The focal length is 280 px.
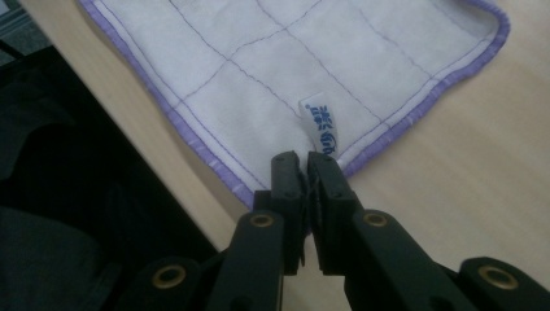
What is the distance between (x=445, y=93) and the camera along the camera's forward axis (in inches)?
6.14

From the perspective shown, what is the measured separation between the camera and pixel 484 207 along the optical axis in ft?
0.436

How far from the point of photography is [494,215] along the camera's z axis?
13.2cm

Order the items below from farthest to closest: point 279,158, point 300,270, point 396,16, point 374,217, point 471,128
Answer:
point 396,16
point 471,128
point 300,270
point 279,158
point 374,217

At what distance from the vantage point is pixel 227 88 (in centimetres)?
15.7

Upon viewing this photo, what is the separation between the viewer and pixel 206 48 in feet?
0.549

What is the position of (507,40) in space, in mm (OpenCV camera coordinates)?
(141, -69, 170)

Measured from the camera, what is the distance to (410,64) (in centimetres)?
16.4

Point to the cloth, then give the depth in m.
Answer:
(273, 58), 0.164 m

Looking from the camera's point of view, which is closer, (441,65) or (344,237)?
(344,237)

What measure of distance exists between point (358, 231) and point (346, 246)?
1.1 centimetres

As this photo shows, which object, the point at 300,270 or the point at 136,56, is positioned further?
the point at 136,56

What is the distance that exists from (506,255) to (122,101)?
0.669 feet

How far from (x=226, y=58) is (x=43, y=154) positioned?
0.166 metres

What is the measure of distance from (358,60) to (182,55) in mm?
104

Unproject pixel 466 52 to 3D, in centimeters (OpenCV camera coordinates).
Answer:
(11.4, -6.1, 16.7)

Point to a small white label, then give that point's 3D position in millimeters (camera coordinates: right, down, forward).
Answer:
(318,122), at (18, -14, 118)

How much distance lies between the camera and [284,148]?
134mm

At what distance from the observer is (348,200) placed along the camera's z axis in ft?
0.240
